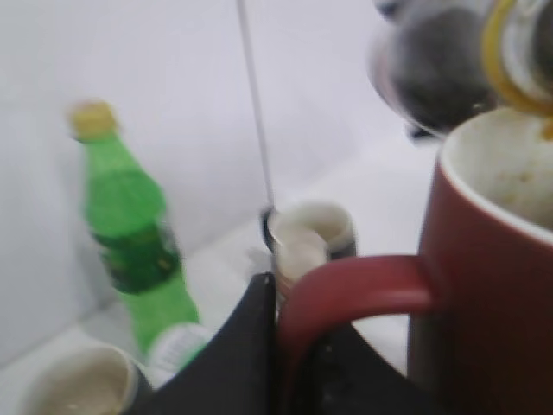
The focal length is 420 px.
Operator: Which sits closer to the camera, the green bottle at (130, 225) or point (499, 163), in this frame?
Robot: point (499, 163)
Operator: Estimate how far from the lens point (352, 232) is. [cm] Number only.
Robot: 41.6
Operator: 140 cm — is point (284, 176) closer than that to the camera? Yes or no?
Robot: yes
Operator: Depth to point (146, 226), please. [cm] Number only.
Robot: 32.1
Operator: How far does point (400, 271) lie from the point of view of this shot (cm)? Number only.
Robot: 8.0
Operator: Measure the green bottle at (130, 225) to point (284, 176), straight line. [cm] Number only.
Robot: 31.5
